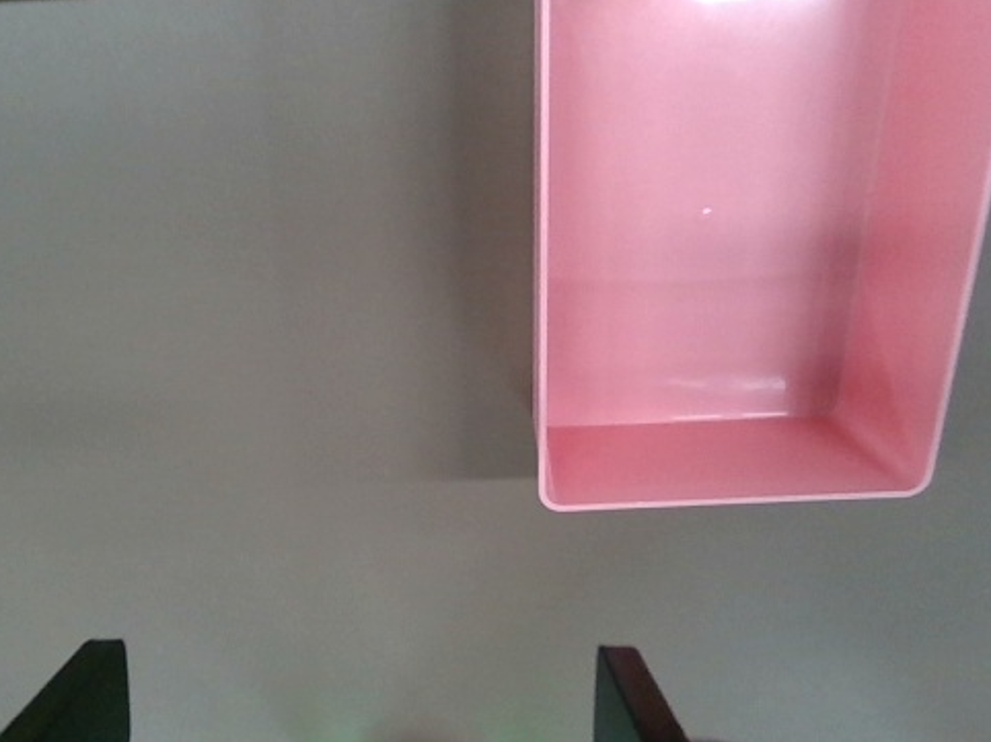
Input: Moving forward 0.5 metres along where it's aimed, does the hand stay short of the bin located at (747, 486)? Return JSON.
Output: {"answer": false}
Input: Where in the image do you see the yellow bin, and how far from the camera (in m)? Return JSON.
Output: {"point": null, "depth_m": null}
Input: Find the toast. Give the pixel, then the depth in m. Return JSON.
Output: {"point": null, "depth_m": null}
